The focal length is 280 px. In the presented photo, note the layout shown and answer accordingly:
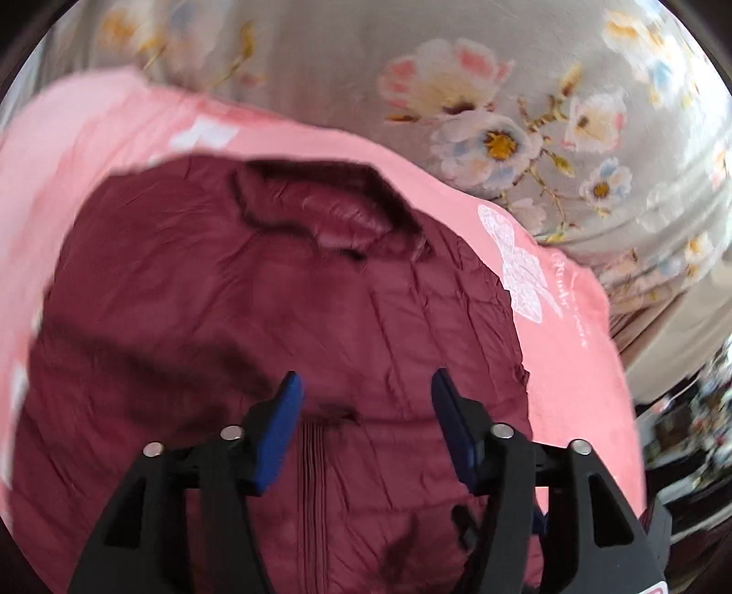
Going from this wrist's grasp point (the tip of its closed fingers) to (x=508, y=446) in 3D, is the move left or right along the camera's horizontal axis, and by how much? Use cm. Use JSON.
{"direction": "right", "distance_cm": 4.0}

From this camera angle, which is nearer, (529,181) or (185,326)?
(185,326)

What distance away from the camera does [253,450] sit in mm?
70

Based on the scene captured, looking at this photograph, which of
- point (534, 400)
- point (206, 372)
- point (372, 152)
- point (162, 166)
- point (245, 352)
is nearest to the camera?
point (206, 372)

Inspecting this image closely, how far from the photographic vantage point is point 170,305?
19.1 centimetres

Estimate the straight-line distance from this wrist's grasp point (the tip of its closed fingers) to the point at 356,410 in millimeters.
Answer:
100

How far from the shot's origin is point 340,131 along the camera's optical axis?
0.432 metres

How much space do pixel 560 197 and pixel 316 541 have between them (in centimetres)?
72.5

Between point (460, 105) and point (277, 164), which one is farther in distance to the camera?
point (460, 105)

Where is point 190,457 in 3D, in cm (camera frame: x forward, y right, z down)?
(6.5, -5.4, 4.7)

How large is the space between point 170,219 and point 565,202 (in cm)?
73.8

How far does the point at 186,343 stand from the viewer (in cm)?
18.2

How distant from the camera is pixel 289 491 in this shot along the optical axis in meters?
0.156

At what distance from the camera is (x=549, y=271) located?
23.69 inches

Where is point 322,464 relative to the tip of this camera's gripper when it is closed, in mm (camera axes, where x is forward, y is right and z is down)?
(48, -33, 79)

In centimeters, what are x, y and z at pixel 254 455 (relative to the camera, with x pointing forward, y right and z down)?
(6.8, -3.3, 4.3)

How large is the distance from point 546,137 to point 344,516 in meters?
0.620

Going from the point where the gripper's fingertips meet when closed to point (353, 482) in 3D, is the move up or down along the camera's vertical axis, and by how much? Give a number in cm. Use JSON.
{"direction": "down", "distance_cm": 9.5}

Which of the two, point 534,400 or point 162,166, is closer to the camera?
point 162,166

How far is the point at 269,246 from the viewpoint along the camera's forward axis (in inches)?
10.64

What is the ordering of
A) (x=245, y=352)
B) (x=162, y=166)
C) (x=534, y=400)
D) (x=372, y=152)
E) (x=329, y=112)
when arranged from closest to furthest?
(x=245, y=352) → (x=162, y=166) → (x=534, y=400) → (x=329, y=112) → (x=372, y=152)

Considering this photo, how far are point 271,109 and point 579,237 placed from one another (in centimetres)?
76.2

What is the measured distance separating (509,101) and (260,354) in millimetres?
508

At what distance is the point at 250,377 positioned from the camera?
0.631 ft

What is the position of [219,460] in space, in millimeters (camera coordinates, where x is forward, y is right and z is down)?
(61, -41, 42)

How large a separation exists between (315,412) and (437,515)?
136 millimetres

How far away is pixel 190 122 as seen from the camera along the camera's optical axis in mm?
310
